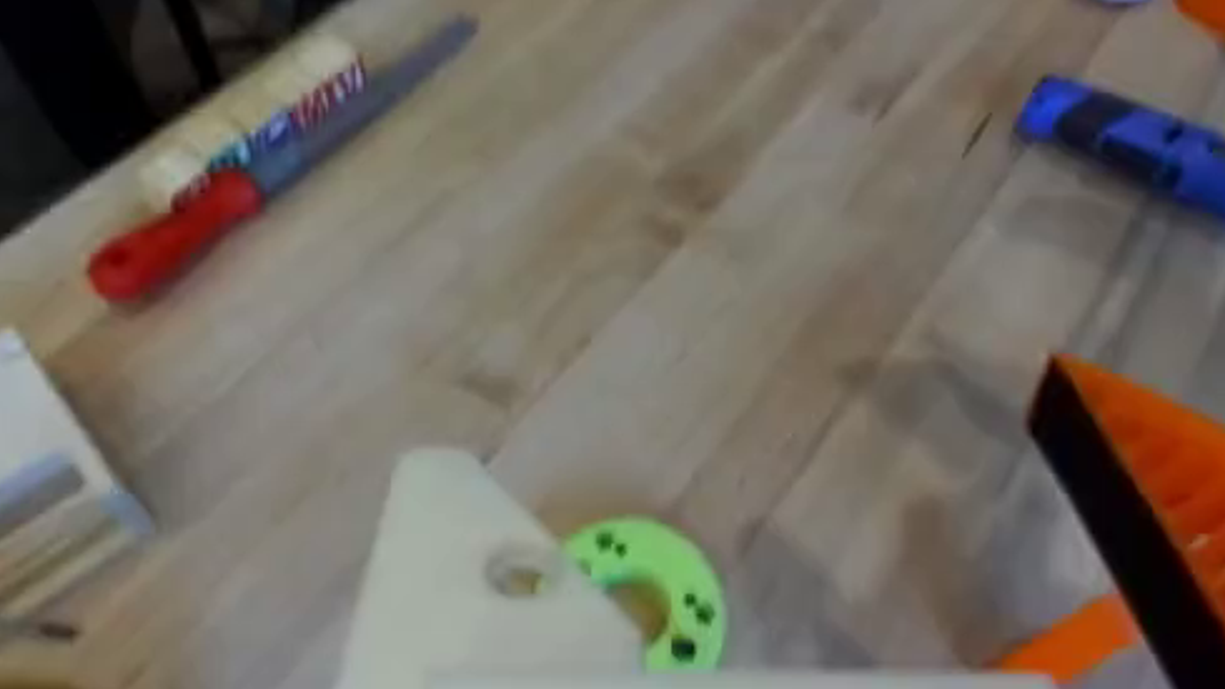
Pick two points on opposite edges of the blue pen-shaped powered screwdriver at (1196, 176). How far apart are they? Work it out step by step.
True span ≈ 4.7 cm
Opposite edges: (1186, 203), (1213, 133)
Span in pixels = √((1213 - 1186)² + (203 - 133)²) = 75 px
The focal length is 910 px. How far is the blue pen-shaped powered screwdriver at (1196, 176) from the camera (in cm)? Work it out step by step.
Depth = focal length × true span / span in pixels = 910 × 4.7 / 75 = 57.0 cm
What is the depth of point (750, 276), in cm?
55.2
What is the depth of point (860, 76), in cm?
65.4
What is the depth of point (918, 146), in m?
0.620
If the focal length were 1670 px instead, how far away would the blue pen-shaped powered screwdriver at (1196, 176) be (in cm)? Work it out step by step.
Depth = focal length × true span / span in pixels = 1670 × 4.7 / 75 = 104.7 cm
